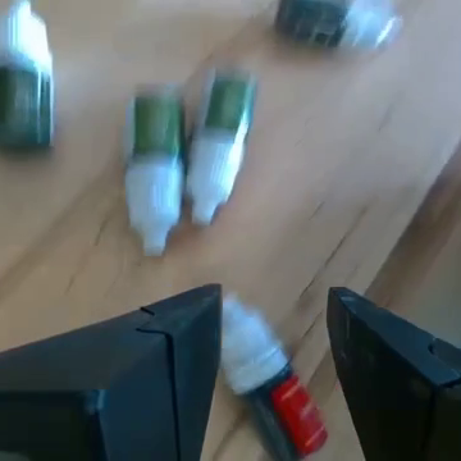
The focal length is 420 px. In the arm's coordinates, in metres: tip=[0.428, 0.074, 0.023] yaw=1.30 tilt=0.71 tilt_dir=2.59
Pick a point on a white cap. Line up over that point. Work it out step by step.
White cap: at (250, 348)
Where the gripper would land: (256, 311)
Offset right in the picture ≈ -0.004 m
Offset up in the picture ≈ -0.012 m
Picture right, in the arm's axes = (cos(yaw), sin(yaw)) = (cos(1.30), sin(1.30)) = (0.267, 0.964)
Picture up, in the arm's axes = (-sin(yaw), cos(yaw)) = (-0.964, 0.267)
Move = offset right * picture right + offset up * picture up = -0.004 * (0.267, 0.964) + (-0.012) * (-0.964, 0.267) = (0.011, -0.007) m
Target = tip + move = (0.428, 0.074) + (0.011, -0.007) = (0.439, 0.067) m
Distance to move = sqrt(0.011^2 + (-0.007)^2) = 0.013 m
Lined up to begin with (within 0.02 m)? 0.013 < 0.02, so yes
